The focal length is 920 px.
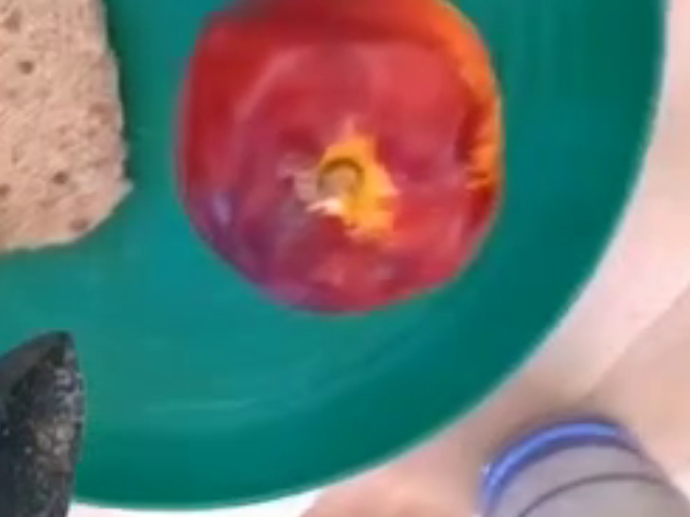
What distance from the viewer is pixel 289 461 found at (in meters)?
0.26

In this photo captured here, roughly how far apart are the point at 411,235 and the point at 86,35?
11.0cm

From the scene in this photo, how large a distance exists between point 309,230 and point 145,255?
4.19 inches

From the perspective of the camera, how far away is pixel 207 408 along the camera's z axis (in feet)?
0.90

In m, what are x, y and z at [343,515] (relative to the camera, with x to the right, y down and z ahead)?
(0.000, 0.085, 0.305)

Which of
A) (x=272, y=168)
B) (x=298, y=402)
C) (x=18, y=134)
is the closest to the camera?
(x=272, y=168)

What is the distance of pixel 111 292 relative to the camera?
271mm

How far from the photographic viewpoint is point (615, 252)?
0.920ft

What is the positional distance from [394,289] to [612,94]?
8.9 cm

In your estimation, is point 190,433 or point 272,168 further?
point 190,433

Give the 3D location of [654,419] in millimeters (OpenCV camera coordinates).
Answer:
(102, 53, 300)

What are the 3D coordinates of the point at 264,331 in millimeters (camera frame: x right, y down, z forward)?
(-24, 22, 275)

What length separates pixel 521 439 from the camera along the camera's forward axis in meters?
0.30

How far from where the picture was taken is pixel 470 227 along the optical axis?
7.22 inches

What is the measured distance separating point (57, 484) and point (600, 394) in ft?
0.75

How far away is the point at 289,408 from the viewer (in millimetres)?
274

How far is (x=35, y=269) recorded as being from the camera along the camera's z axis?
0.875ft

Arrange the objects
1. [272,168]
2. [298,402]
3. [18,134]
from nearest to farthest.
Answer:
[272,168]
[18,134]
[298,402]

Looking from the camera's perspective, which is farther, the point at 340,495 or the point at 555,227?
the point at 340,495

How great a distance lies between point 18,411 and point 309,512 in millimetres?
231

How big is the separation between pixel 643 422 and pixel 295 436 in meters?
0.12

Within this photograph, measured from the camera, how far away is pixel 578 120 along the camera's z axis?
0.792ft

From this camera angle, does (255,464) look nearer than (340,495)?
Yes
